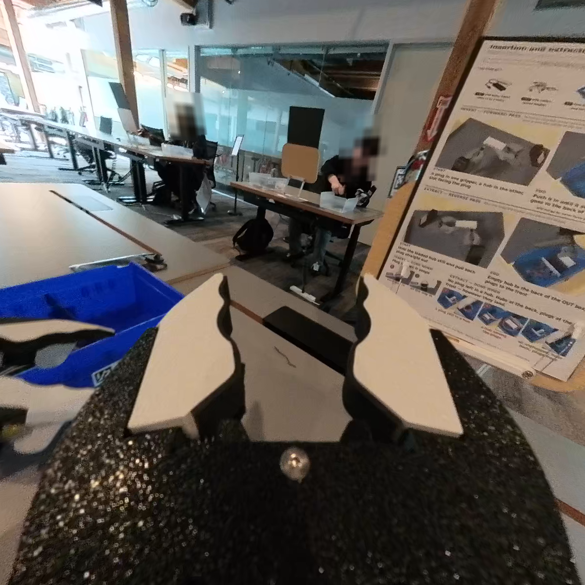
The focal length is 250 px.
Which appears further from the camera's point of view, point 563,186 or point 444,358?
point 563,186

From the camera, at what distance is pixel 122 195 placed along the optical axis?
3.818 m

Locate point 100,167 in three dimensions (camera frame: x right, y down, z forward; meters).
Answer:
(-3.191, -2.074, 4.070)

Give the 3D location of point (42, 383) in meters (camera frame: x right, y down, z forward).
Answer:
(-0.308, 0.112, 0.302)

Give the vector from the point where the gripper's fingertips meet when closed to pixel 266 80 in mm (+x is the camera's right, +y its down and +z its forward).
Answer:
(-440, -3530, 3956)

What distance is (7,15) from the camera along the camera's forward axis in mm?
4232

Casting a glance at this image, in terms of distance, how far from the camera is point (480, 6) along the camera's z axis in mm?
1628

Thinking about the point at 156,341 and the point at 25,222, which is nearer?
the point at 156,341

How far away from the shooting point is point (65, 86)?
4627mm

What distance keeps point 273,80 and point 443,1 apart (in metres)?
2.421

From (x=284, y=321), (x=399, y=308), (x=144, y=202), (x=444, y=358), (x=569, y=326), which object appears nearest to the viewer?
(x=444, y=358)

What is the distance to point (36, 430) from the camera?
195 mm

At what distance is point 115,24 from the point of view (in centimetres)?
360.7

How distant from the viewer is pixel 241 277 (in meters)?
0.787

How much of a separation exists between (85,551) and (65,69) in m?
7.567

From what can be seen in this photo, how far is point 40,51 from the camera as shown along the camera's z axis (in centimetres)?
451.6

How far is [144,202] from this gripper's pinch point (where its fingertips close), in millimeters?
4442

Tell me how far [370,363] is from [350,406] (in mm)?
15

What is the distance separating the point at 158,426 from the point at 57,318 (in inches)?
21.79

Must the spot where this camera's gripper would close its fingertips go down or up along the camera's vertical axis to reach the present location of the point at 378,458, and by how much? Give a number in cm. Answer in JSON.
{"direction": "down", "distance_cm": 4.4}

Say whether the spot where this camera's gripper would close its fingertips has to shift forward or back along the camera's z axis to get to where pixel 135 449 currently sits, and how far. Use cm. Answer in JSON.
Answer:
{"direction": "back", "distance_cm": 8.9}

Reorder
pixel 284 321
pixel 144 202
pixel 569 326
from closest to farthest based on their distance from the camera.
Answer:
pixel 569 326 < pixel 284 321 < pixel 144 202

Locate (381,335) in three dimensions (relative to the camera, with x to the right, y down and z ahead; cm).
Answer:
(3.1, 1.5, 8.6)

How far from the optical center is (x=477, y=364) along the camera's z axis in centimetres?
175.8

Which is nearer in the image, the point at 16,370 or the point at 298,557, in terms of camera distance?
the point at 298,557

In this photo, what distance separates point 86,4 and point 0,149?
184.18 inches

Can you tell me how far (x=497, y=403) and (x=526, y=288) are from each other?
0.394 m
